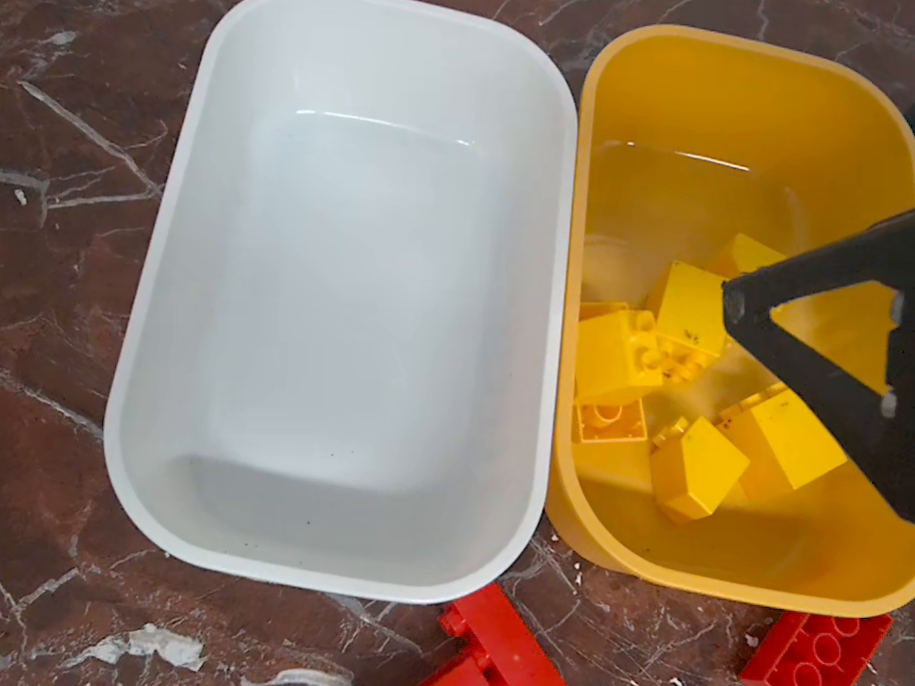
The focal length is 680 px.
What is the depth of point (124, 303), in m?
0.322
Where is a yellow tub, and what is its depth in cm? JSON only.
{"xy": [738, 137], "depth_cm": 35.9}
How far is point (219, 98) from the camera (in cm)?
29.5
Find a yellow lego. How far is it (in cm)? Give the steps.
Pixel: (698, 465)
Edges: (658, 503), (722, 434)
Span in the image = √((722 - 658)² + (503 - 434)²) = 94 px
Physical span ≈ 4.0 cm
Depth = focal length · physical span / span in the image = 680 · 4.0 / 94 = 28.9 cm
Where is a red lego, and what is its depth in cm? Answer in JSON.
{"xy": [804, 669], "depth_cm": 29.6}
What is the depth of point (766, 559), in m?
0.320
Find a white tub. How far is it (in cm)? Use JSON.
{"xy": [332, 398], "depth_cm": 31.8}
